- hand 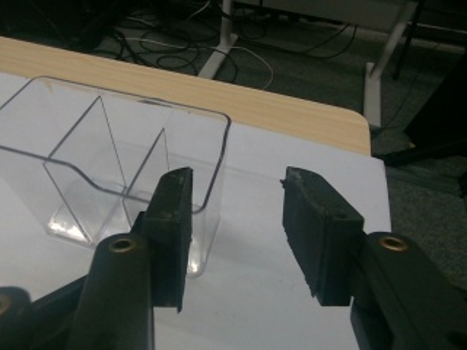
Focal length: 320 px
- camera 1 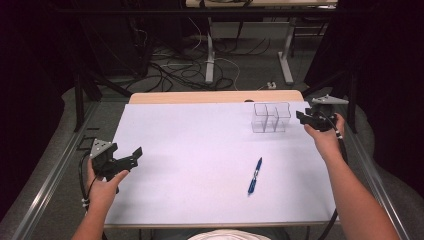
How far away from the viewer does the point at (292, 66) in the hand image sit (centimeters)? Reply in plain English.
157.9 cm, roughly.
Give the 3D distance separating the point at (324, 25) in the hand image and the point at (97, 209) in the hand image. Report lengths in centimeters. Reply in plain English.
About 199.4 cm, straight-line.
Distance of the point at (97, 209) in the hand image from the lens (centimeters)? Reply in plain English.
About 18.8 cm from the camera.
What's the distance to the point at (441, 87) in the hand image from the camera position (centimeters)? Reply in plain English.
Somewhere near 106.7 cm.
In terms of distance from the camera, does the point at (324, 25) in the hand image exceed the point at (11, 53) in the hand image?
Yep
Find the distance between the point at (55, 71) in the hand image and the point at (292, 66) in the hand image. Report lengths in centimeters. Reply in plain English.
Roughly 135.6 cm.
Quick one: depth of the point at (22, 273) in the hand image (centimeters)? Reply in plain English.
That's 21.1 cm.
